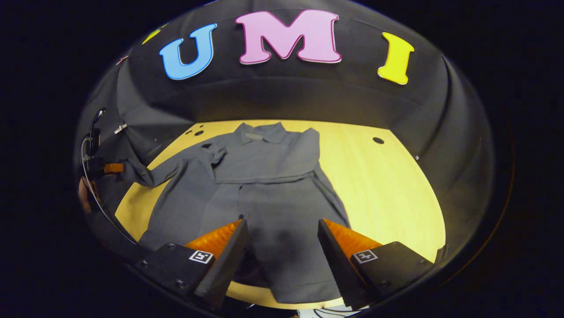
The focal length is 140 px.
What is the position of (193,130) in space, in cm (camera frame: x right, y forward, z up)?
(-49.9, 66.0, 20.1)

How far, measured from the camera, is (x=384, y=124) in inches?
21.88

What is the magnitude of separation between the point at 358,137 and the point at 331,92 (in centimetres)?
23.5

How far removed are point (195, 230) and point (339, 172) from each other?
399mm

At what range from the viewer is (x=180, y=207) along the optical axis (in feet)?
0.892

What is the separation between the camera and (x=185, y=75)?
0.387 m

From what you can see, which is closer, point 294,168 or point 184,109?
point 294,168

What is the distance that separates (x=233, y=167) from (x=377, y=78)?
64.4cm

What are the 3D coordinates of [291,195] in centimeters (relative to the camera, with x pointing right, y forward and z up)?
(2.1, 31.5, -8.6)

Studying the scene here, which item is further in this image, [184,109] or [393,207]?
[184,109]

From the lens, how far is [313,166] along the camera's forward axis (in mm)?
365

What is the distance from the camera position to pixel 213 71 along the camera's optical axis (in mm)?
405

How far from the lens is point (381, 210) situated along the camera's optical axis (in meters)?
0.259

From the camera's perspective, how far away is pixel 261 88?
0.488m

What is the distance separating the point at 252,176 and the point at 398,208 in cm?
40.1

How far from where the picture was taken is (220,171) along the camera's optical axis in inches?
15.30

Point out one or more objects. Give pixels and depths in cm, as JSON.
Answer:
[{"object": "yellow wooden table", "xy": [397, 185], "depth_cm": 31.2}]
